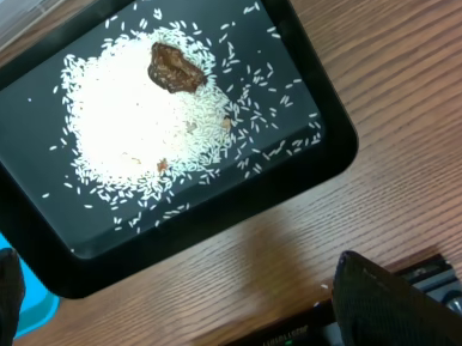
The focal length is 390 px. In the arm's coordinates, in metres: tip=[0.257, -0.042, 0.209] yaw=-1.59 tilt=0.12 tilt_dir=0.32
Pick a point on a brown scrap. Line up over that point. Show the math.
Brown scrap: pixel (175, 74)
Spot straight below the gripper: (188, 90)
Offset right in the picture ≈ -0.010 m
Offset up in the picture ≈ 0.012 m
Picture right, in the arm's axes = (cos(yaw), sin(yaw)) = (cos(-1.59), sin(-1.59)) = (-0.019, -1.000)
Picture up, in the arm's axes = (-sin(yaw), cos(yaw)) = (1.000, -0.019)
Move = offset right × picture right + offset up × picture up = -0.010 × (-0.019, -1.000) + 0.012 × (1.000, -0.019) = (0.012, 0.010) m
Target = tip + move = (0.257, -0.042) + (0.012, 0.010) = (0.269, -0.032) m
Distance to move = √(0.012² + 0.010²) = 0.016 m
Lined up before the move (within 0.02 m)? 0.016 < 0.02, so yes
